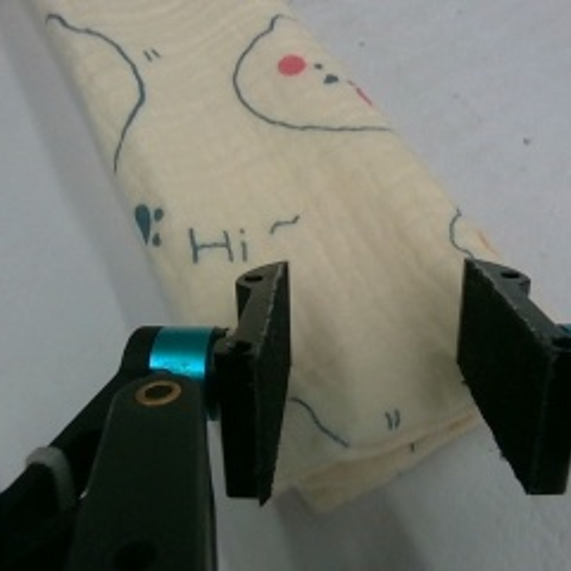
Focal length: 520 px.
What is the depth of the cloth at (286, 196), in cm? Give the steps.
True span ~ 6.4 cm
Edge pixels: (157, 272), (394, 135)
Span in the image = sqrt((394 - 157)**2 + (272 - 135)**2) = 274 px
Distance from the camera = focal length * true span / span in the image = 520 * 6.4 / 274 = 12.1 cm
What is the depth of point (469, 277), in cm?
9.2
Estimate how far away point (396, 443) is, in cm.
9.1
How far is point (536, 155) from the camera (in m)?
0.148
